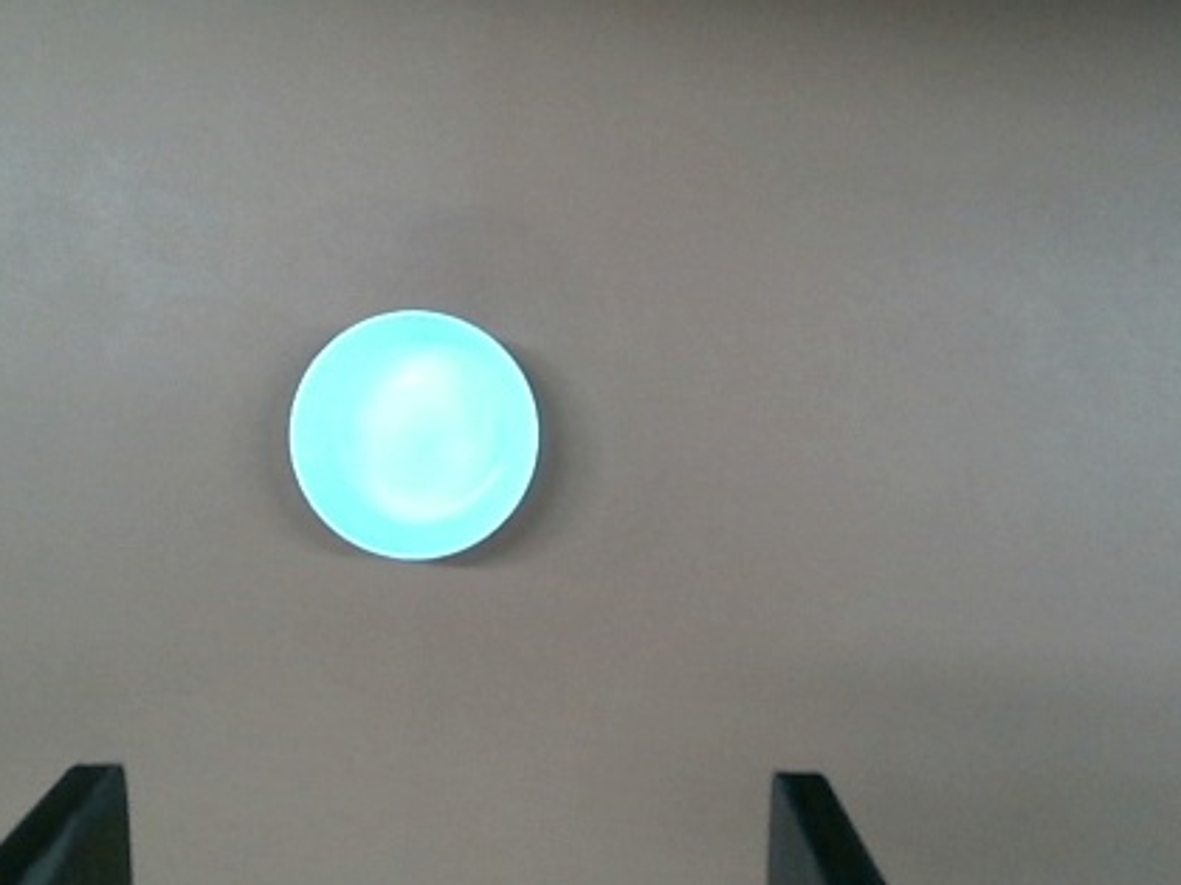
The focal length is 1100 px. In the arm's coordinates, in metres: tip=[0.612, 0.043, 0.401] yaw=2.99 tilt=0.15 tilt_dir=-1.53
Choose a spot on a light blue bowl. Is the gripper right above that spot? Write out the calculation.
Light blue bowl: at (415, 410)
Spot straight below the gripper: (527, 538)
Offset right in the image ≈ -0.056 m
Offset up in the image ≈ 0.067 m
Image right, in the arm's axes = (cos(yaw), sin(yaw)) = (cos(2.99), sin(2.99)) = (-0.989, 0.151)
Image up, in the arm's axes = (-sin(yaw), cos(yaw)) = (-0.151, -0.989)
Move = offset right * image right + offset up * image up = -0.056 * (-0.989, 0.151) + 0.067 * (-0.151, -0.989) = (0.045, -0.075) m
Target = tip + move = (0.612, 0.043) + (0.045, -0.075) = (0.657, -0.032) m
Distance to move = sqrt(0.045^2 + (-0.075)^2) = 0.087 m
Lined up (within 0.02 m)? 0.087 >= 0.02, so no
